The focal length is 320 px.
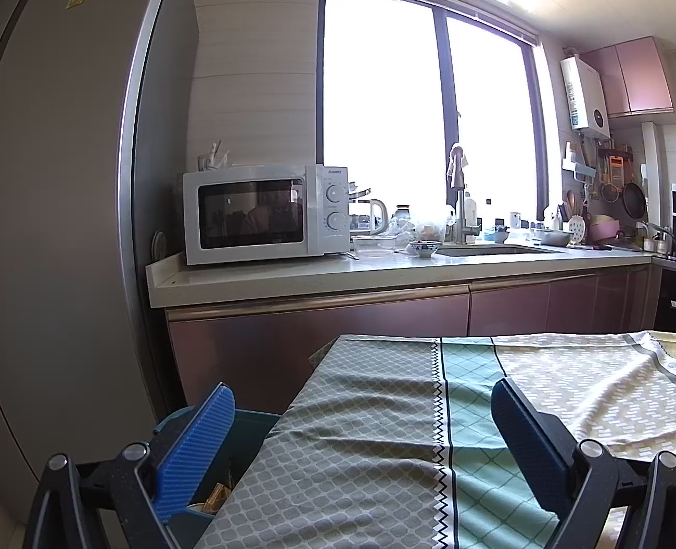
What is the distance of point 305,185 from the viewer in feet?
2.657

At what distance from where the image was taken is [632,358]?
0.333 metres

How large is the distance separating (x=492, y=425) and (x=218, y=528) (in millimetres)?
264

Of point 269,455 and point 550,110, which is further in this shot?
point 550,110

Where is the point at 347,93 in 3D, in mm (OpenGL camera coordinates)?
(29, 831, -1303)

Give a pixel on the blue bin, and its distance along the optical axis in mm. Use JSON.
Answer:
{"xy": [249, 420], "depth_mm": 393}

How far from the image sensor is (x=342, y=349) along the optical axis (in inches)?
18.59

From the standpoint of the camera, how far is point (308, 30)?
1087 millimetres

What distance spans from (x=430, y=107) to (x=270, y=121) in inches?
31.96

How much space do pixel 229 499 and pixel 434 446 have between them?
17.7 centimetres

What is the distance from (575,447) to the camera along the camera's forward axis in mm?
57

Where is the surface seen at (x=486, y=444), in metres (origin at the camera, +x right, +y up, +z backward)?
(0.131, -0.151, -0.234)

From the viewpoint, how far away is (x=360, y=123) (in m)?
1.340

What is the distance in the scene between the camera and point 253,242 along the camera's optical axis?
82.0cm

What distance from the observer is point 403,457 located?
0.238 meters

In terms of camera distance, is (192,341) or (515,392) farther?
(192,341)

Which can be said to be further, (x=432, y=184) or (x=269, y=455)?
(x=432, y=184)

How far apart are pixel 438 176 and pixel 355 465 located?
147.9 cm

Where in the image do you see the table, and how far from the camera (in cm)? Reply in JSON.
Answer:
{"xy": [358, 477], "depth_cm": 21.7}
